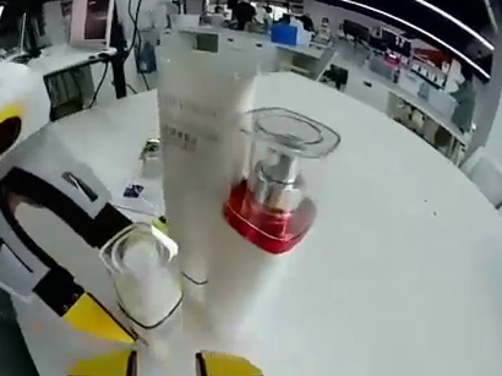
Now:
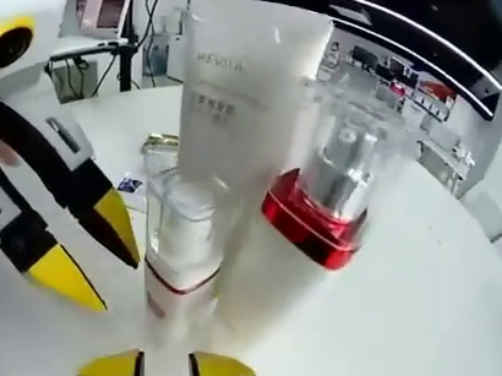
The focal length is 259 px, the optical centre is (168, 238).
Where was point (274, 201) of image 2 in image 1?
[230, 210]
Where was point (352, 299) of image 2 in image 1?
[342, 275]
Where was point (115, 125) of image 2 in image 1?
[115, 135]
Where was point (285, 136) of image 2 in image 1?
[235, 158]
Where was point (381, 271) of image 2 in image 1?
[373, 247]
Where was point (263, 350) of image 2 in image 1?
[259, 326]
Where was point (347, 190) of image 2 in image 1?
[282, 196]
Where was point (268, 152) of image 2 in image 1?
[225, 171]
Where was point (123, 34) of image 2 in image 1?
[111, 44]
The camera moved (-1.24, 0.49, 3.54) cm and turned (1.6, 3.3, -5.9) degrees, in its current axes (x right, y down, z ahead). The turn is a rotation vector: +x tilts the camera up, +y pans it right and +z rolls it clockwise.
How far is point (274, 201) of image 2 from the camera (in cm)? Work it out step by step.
Same point in image 1: (230, 210)
Lens distortion: too large to triangulate
Depth by eye ~ 7.8 cm
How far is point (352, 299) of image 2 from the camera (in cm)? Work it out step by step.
Same point in image 1: (342, 275)
Lens distortion: too large to triangulate
Depth by eye ~ 19.7 cm
